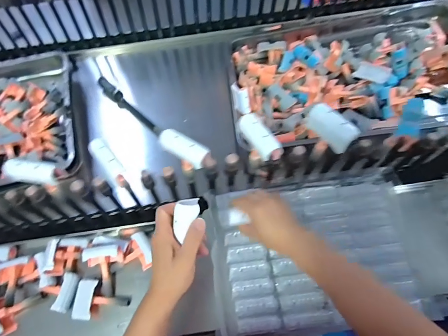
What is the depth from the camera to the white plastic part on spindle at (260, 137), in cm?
44.7
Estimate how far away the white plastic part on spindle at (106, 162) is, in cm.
44.7
